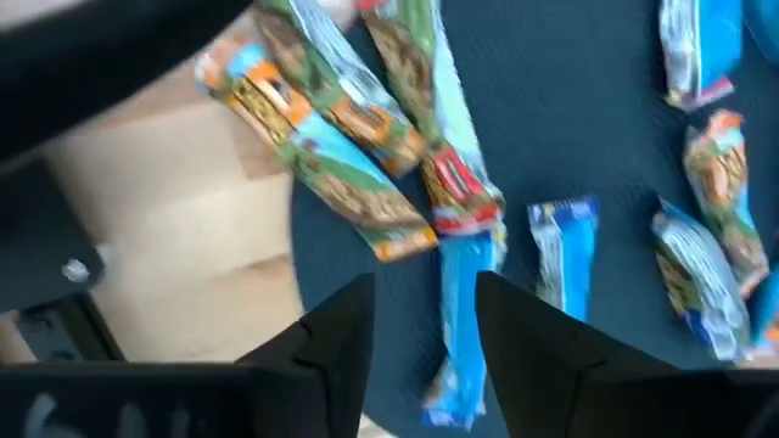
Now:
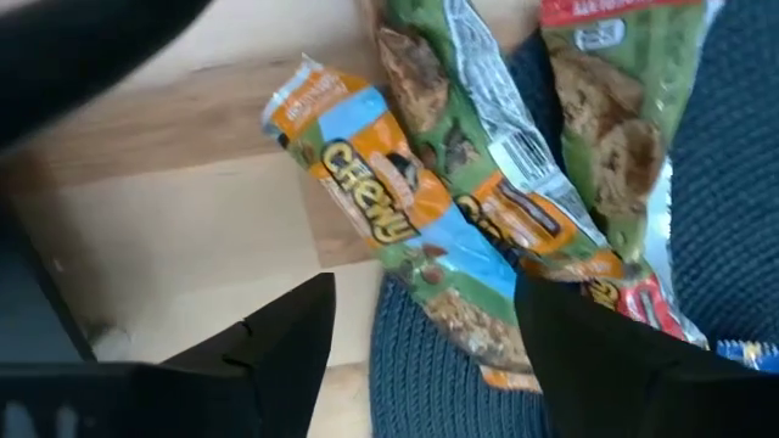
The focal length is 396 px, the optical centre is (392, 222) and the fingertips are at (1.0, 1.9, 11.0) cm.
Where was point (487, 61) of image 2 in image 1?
[326, 28]
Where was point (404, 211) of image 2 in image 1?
[285, 116]
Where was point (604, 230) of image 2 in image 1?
[414, 122]
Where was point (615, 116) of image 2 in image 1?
[404, 52]
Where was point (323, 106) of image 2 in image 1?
[228, 58]
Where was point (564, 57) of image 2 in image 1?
[373, 24]
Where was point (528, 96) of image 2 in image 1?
[360, 51]
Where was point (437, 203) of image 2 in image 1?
[305, 110]
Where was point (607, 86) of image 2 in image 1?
[396, 35]
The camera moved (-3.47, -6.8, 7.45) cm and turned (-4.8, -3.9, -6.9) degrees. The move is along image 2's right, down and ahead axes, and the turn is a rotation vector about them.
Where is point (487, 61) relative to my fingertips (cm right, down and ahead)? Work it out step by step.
Match in image 1: (326, 28)
Lens distortion: small
Corrected for the turn = (326, 28) rotated by (4.8, 3.9, 6.9) degrees = (378, -19)
Shift in x = 378 - 487 = -109 px
Pixels from centre = 378 - 392 = -14 px
Depth = (focal length · move right - pixels from centre · move ahead) / shift = (396 · (-3.47) - (-14) · 7.45) / (-109) = (-1374.12 - (-104.3)) / (-109) = -1269.82 / (-109) = 11.6 cm
Right of the camera = (x - centre x) · depth / focal length = (487 - 392) · 11.6 / 396 = 2.8 cm
Down from the camera = (y - centre y) · depth / focal length = (61 - 222) · 11.6 / 396 = -4.7 cm
Offset = (right, down, depth) - fingertips = (2.8, -4.7, 11.6) - (1.0, 1.9, 11.0) = (1.8, -6.6, 0.6) cm
Would closing now pinch that exact spot? no
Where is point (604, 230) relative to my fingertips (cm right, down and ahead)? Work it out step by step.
Match in image 1: (414, 122)
Lens distortion: small
Corrected for the turn = (414, 122) rotated by (4.8, 3.9, 6.9) degrees = (456, 90)
Shift in x = 456 - 604 = -148 px
Pixels from centre = 456 - 392 = 64 px
Depth = (focal length · move right - pixels from centre · move ahead) / shift = (396 · (-3.47) - 64 · 7.45) / (-148) = (-1374.12 - 476.8) / (-148) = -1850.92 / (-148) = 12.5 cm
Right of the camera = (x - centre x) · depth / focal length = (604 - 392) · 12.5 / 396 = 6.7 cm
Down from the camera = (y - centre y) · depth / focal length = (230 - 222) · 12.5 / 396 = 0.3 cm
Offset = (right, down, depth) - fingertips = (6.7, 0.3, 12.5) - (1.0, 1.9, 11.0) = (5.7, -1.6, 1.5) cm
Would closing now pinch that exact spot? no
